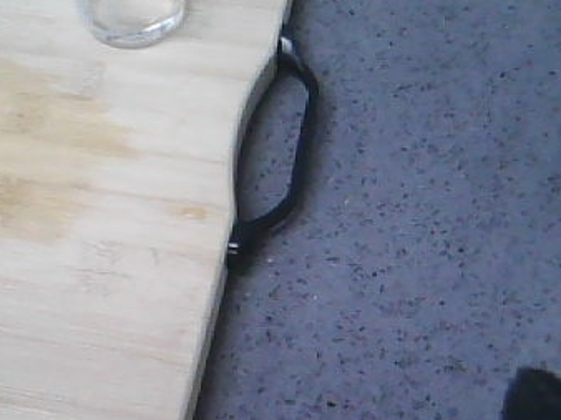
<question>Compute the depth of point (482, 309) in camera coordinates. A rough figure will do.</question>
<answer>The distance between the lens and point (482, 309) is 29 cm.</answer>
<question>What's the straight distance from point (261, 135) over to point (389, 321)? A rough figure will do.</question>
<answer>From point (261, 135) to point (389, 321) it is 9 cm.</answer>
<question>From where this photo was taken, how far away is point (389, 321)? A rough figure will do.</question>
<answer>The distance between the lens and point (389, 321) is 28 cm.</answer>
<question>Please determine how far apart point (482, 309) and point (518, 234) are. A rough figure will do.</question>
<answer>Measured point to point, point (482, 309) and point (518, 234) are 3 cm apart.</answer>
